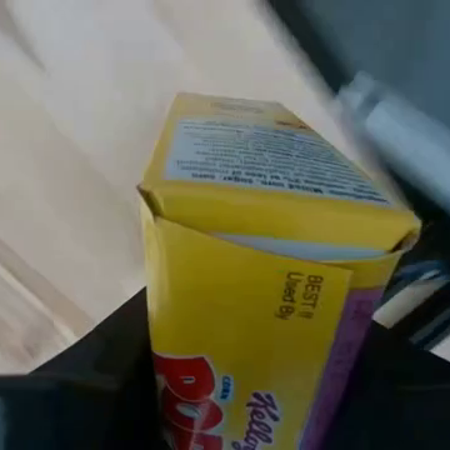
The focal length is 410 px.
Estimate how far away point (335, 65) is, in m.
0.24
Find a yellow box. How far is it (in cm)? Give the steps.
Position in the image: (263, 288)
Opposite edges: (144, 237), (362, 340)
Apparent size = sqrt((362 - 144)**2 + (340 - 237)**2) = 241 px
True size ~ 3.6 cm
Distance from the camera = focal length * true size / apparent size = 410 * 3.6 / 241 = 6.1 cm
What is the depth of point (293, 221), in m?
0.06
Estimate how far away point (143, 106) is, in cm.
24.0
